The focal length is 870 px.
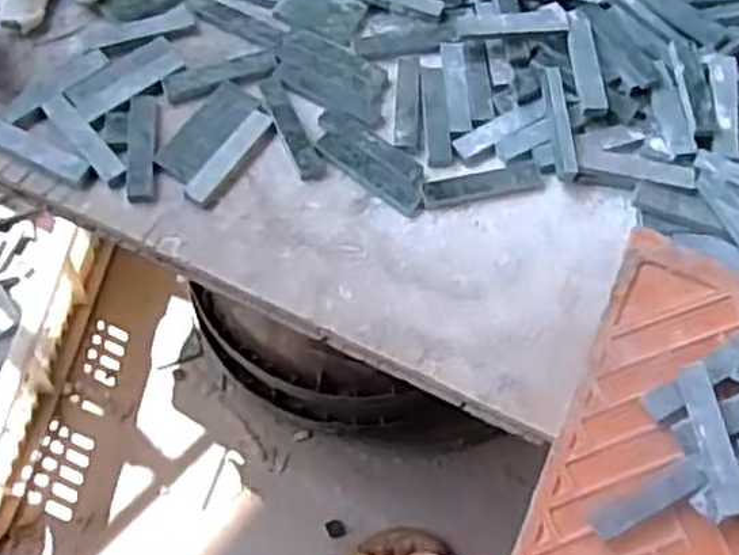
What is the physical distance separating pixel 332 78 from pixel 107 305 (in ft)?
1.666

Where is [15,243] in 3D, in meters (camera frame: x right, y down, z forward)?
(-0.352, -0.036, 0.867)

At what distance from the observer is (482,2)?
49.6 centimetres

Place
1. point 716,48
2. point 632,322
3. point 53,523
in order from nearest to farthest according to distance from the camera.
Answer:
point 632,322, point 716,48, point 53,523

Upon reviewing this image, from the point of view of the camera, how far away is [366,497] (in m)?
0.848

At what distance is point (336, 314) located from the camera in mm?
418

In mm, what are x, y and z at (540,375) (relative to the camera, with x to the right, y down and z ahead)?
(79, 44, 413)

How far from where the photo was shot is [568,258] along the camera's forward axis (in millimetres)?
437

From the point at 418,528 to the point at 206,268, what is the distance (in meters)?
0.480

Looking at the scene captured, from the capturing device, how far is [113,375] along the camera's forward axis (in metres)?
0.873

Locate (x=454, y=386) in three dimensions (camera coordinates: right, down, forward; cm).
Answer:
(3.9, 4.8, 40.9)

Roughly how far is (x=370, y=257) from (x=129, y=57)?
0.171 m

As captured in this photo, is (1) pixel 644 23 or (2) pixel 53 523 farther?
(2) pixel 53 523

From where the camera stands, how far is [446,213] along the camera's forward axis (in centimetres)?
44.5

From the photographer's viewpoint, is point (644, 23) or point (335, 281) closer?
point (335, 281)

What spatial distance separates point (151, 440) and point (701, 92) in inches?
24.02

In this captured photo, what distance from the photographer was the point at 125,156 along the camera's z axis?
436 millimetres

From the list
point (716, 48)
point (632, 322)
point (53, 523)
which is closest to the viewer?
point (632, 322)

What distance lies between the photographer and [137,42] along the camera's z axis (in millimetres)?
464

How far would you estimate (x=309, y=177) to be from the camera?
1.468 feet

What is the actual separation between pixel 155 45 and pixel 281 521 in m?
0.508

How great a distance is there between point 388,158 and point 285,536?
48.9 cm
